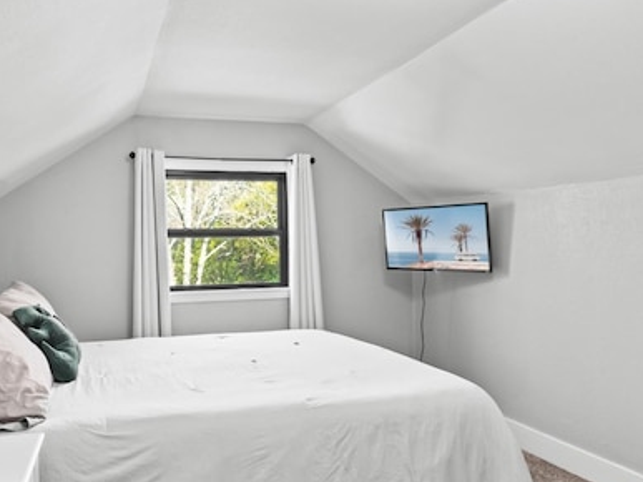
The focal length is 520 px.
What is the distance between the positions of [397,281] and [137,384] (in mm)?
2870

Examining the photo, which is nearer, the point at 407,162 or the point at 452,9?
the point at 452,9

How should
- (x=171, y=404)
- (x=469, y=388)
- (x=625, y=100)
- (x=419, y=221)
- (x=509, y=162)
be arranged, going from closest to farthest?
(x=171, y=404) → (x=469, y=388) → (x=625, y=100) → (x=509, y=162) → (x=419, y=221)

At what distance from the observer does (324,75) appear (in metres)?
3.26

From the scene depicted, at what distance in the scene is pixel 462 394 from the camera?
208 cm

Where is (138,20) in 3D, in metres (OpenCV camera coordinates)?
(-0.78, -0.93, 2.15)

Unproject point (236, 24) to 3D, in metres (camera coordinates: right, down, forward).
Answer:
(-0.41, -1.03, 2.49)

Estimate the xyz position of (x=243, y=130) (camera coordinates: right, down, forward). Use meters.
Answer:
(-0.63, -0.87, 4.09)

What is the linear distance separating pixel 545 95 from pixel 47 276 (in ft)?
10.6

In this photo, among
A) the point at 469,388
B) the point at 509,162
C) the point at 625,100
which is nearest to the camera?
the point at 469,388

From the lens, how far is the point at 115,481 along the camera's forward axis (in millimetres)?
1543

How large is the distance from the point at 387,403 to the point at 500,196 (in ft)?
7.23

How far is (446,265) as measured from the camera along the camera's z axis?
3.83 m

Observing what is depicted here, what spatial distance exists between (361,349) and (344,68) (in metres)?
1.62

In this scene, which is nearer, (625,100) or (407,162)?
(625,100)

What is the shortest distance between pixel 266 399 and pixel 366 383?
48 centimetres

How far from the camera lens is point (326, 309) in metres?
4.31

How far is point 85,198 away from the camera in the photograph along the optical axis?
360 cm

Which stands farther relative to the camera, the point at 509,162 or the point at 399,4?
the point at 509,162

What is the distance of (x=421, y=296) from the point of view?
453 cm

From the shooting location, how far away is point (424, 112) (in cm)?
335

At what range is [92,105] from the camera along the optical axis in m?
2.76

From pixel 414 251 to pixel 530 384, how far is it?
1.16 meters
